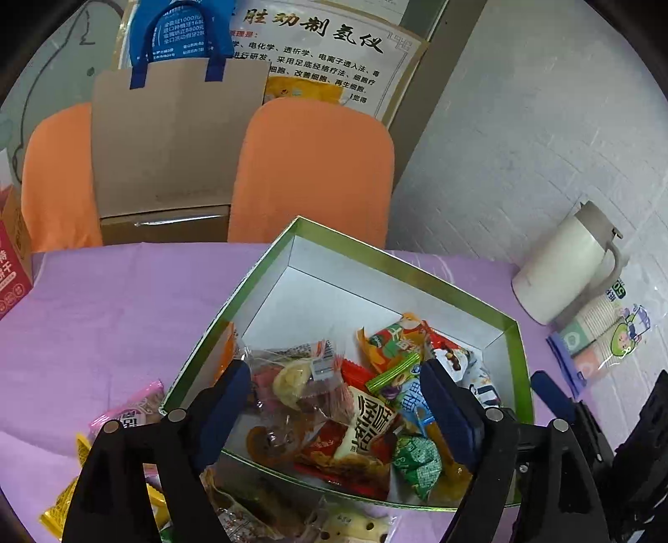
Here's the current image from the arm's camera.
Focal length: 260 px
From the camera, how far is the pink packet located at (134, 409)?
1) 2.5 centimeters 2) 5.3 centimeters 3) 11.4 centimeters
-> 3) 11.4 centimeters
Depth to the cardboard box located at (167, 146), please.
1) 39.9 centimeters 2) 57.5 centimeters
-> 1) 39.9 centimeters
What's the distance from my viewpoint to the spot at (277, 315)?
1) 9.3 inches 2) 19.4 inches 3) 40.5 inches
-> 1) 9.3 inches
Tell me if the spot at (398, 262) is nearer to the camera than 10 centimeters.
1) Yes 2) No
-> 2) No
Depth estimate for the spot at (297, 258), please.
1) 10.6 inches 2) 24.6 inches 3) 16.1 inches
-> 1) 10.6 inches
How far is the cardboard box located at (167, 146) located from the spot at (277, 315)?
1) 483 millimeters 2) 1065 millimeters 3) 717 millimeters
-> 1) 483 millimeters
